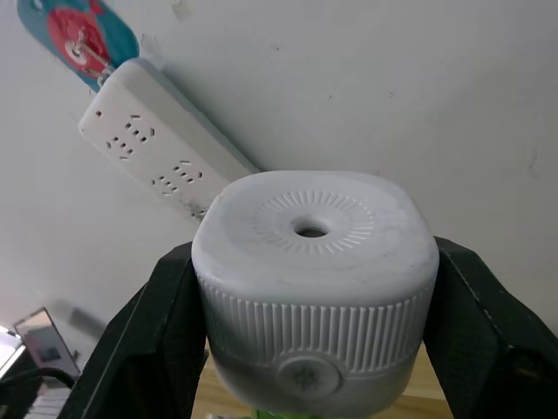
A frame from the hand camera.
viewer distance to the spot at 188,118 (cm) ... 21
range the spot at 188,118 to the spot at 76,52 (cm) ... 9
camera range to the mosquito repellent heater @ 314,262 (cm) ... 7
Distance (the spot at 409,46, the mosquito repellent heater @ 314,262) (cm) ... 14
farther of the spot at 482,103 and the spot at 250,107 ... spot at 250,107
